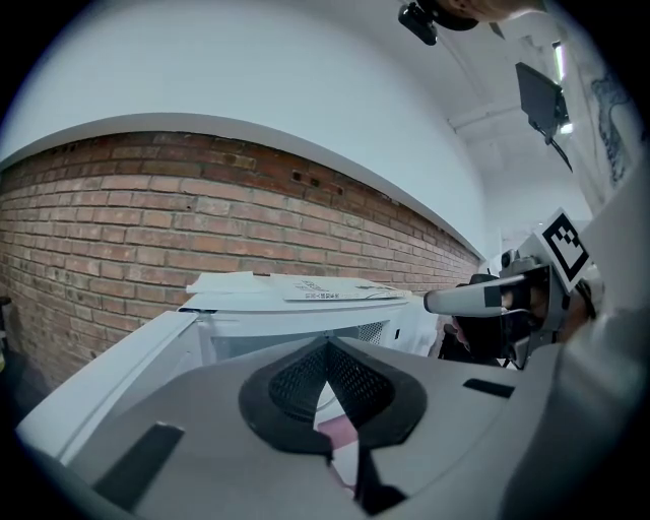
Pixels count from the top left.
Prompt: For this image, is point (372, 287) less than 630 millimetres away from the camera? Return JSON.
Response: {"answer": true}

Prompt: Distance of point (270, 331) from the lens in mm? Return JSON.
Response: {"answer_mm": 161}

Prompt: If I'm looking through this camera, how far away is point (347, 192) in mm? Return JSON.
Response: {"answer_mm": 638}

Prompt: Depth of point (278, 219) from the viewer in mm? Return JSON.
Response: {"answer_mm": 511}

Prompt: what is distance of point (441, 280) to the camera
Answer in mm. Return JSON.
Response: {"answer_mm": 1158}

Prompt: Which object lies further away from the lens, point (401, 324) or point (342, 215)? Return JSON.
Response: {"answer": "point (342, 215)"}

